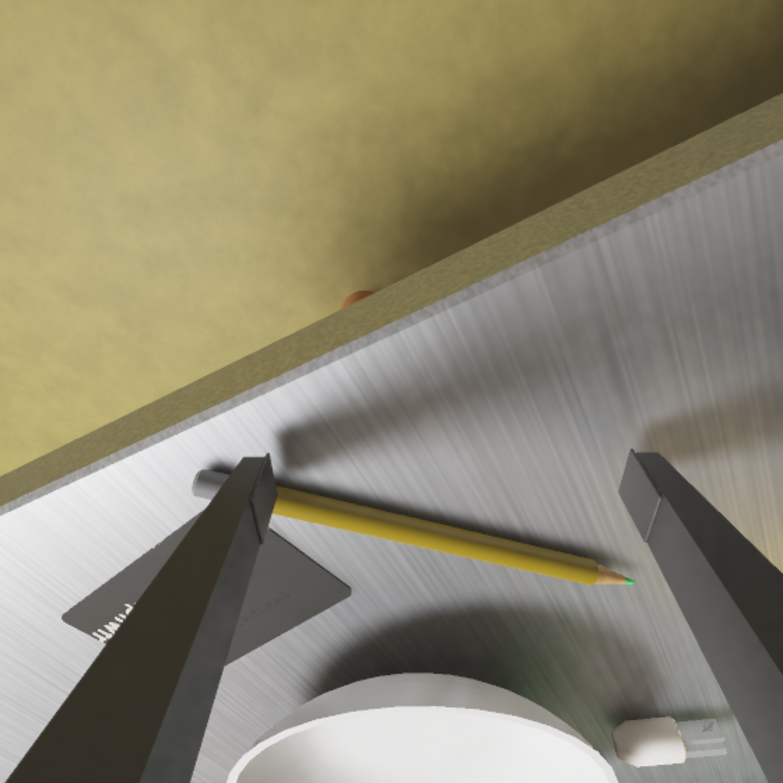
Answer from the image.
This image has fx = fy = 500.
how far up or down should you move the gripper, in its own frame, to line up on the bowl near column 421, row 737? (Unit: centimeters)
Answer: 14.0cm down
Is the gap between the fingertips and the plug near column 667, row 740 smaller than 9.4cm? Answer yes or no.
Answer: no
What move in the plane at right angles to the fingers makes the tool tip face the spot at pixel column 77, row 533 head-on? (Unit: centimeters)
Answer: 10.7cm to the left, then 3.0cm down
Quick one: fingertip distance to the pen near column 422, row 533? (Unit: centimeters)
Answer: 2.2cm
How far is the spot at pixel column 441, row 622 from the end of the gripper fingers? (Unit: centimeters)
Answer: 7.1cm
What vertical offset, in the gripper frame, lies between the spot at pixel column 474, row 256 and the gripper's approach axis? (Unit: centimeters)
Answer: 4.7cm up
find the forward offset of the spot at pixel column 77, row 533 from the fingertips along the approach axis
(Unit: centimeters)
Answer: 0.5cm
